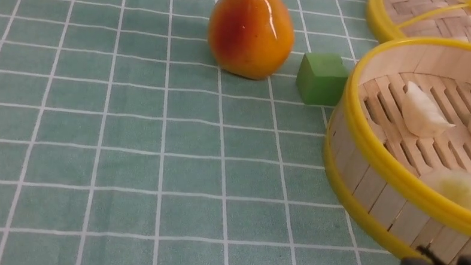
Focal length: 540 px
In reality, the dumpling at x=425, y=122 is 4.2 centimeters wide.
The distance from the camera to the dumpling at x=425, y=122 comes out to 43.6 centimeters.
